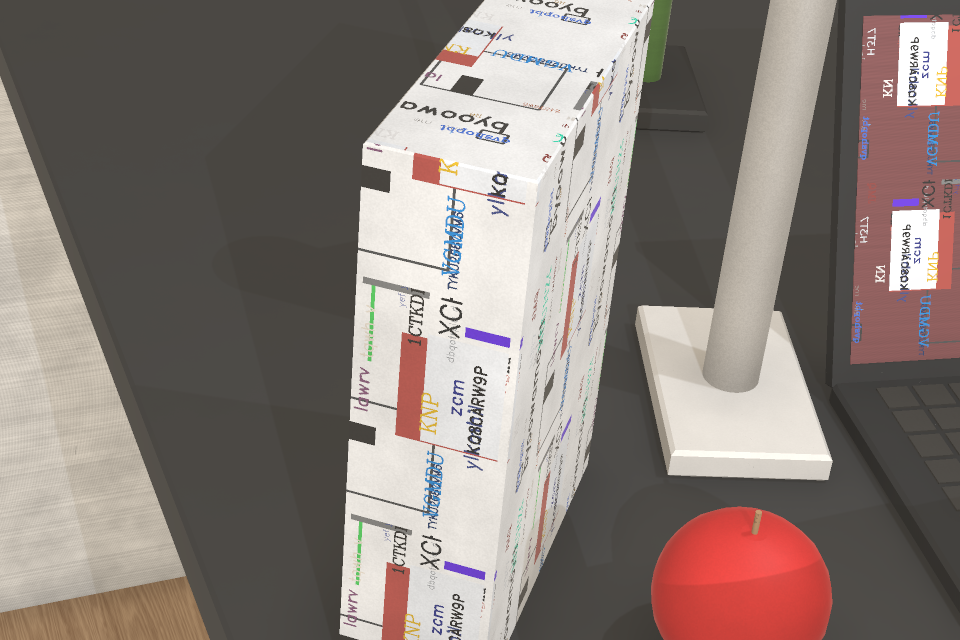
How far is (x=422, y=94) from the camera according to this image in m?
0.595

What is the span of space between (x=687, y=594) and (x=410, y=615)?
0.105 metres

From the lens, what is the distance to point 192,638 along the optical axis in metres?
1.911

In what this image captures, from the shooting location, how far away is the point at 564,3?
668 mm

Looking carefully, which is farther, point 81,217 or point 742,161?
point 81,217

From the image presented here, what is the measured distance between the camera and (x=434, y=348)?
1.960 ft

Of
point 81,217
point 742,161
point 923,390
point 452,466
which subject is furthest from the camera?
point 81,217

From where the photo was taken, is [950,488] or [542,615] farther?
[950,488]

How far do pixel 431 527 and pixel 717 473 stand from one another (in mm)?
209

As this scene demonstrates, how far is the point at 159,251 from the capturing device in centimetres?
93.2

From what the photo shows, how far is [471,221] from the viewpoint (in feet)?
1.859

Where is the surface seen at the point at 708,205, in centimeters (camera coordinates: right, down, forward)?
(13.2, -6.6, 102.0)

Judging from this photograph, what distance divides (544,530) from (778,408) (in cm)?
15.9

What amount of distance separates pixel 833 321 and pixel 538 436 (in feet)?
0.806

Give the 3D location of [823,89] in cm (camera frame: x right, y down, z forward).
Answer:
(22.6, -15.2, 116.3)

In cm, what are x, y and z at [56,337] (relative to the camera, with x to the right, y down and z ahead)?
(-42.1, 1.7, 175.5)

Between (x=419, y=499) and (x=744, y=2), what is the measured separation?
735 millimetres

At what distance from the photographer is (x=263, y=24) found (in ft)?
3.864

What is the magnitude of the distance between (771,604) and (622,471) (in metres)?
0.157

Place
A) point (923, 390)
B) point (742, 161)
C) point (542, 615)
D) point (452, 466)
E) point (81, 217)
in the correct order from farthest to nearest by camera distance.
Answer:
1. point (81, 217)
2. point (923, 390)
3. point (742, 161)
4. point (542, 615)
5. point (452, 466)

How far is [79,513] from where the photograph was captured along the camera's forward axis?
1.887m

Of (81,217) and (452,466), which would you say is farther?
(81,217)

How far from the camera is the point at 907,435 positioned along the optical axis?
828 millimetres
